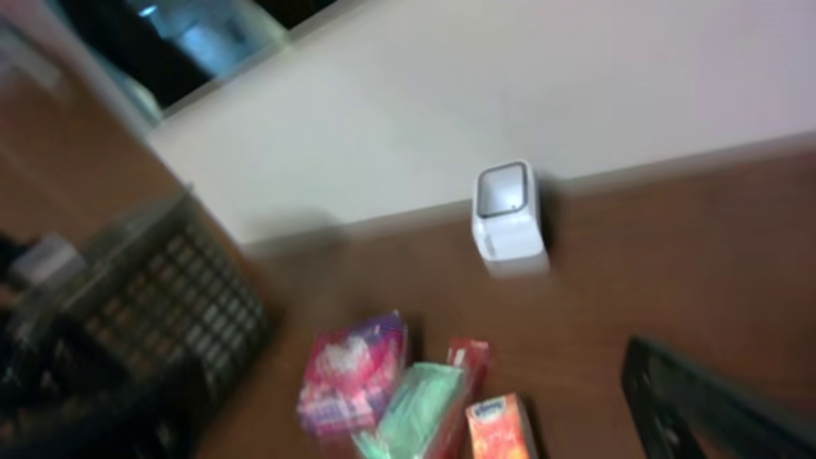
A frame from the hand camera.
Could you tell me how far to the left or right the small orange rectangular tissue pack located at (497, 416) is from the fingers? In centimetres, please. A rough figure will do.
Something like 8 centimetres right.
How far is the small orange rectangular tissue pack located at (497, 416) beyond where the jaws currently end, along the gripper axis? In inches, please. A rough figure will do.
8 inches from the fingertips.
